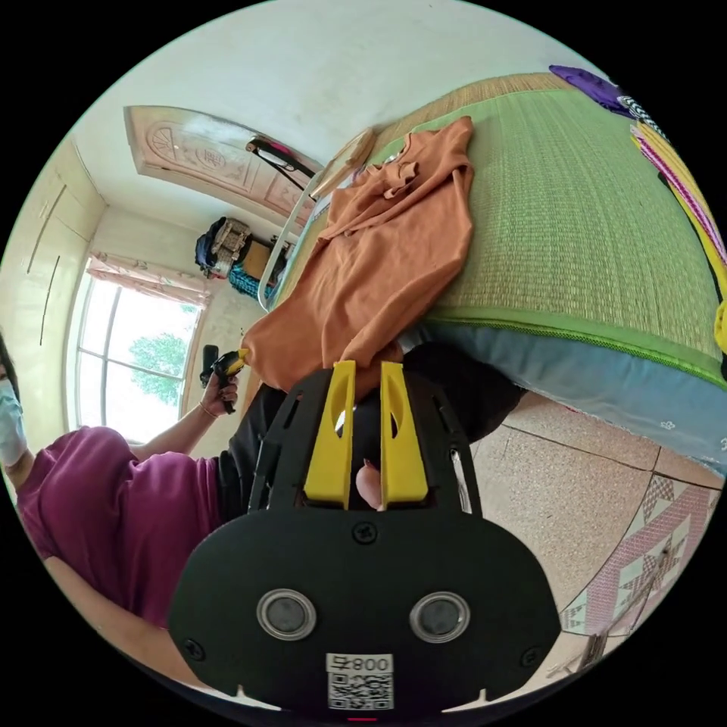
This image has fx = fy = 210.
**Question:** How much distance separates the camera from pixel (223, 229)? I need it in m. Reply in plain English.
**Answer:** From the viewpoint of this photo, pixel (223, 229) is 1.531 m away.

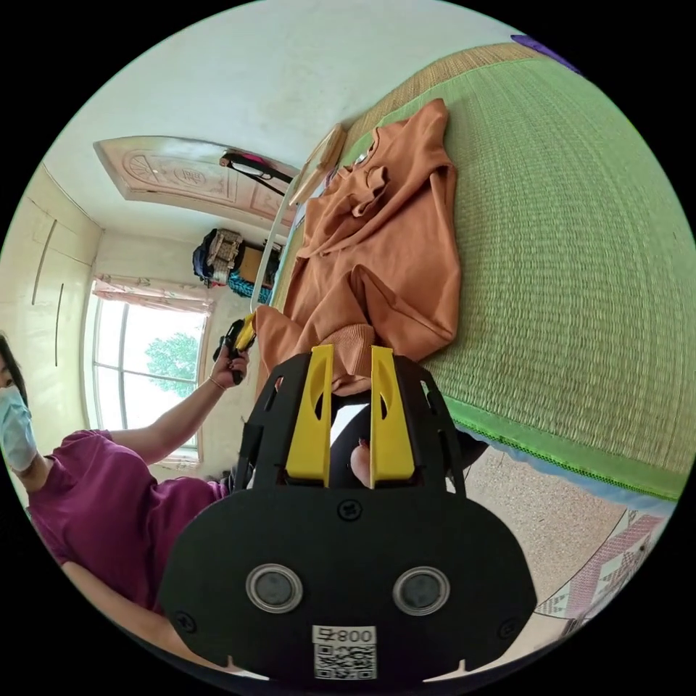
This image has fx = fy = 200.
**Question:** How much distance separates the camera from pixel (257, 522)? I need it in m. Reply in plain English.
**Answer:** From the viewpoint of this photo, pixel (257, 522) is 0.039 m away.

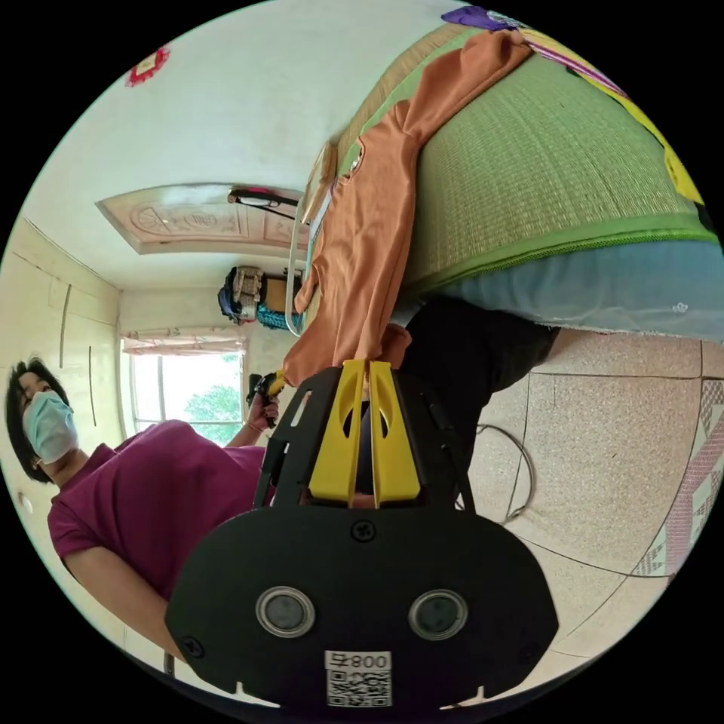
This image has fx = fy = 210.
**Question:** How much distance separates the camera from pixel (468, 544)? I need it in m. Reply in plain English.
**Answer:** From the viewpoint of this photo, pixel (468, 544) is 0.040 m away.

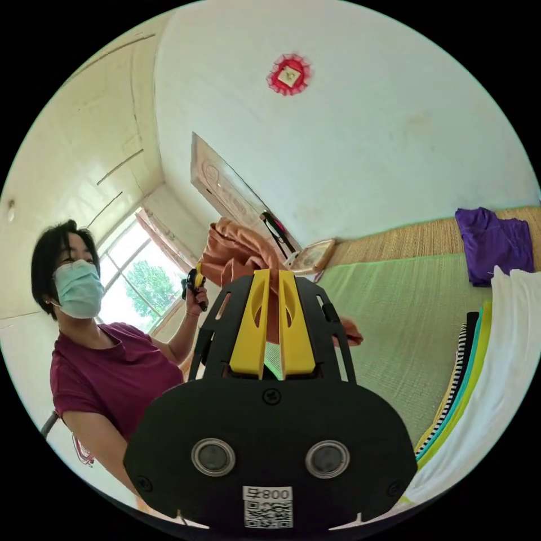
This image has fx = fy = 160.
**Question:** How much distance separates the camera from pixel (204, 152)? I need it in m. Reply in plain English.
**Answer:** From the viewpoint of this photo, pixel (204, 152) is 1.350 m away.

